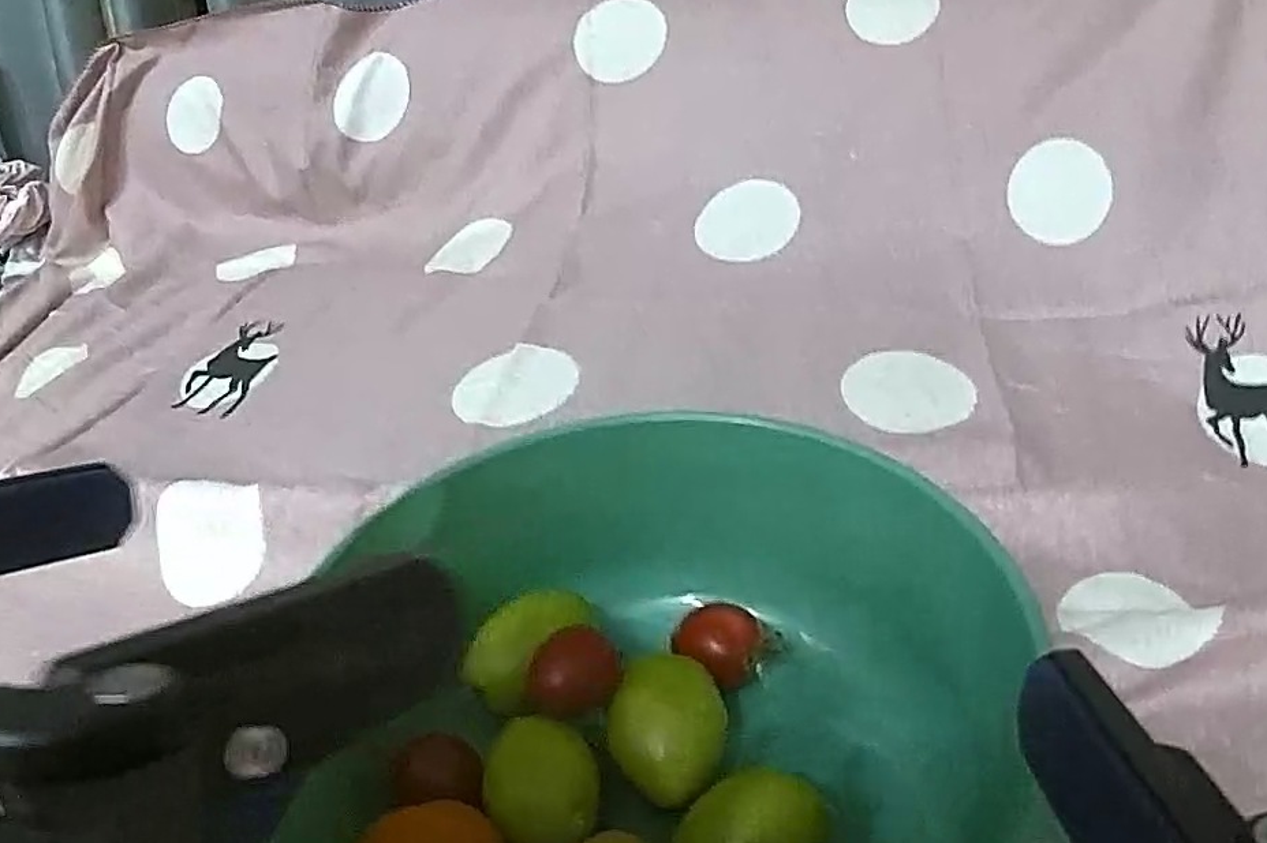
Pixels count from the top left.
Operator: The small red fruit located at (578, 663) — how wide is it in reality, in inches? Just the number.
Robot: 1.0
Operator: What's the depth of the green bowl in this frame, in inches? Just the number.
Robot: 9.6
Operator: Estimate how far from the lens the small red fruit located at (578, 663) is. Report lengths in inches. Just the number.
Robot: 9.4
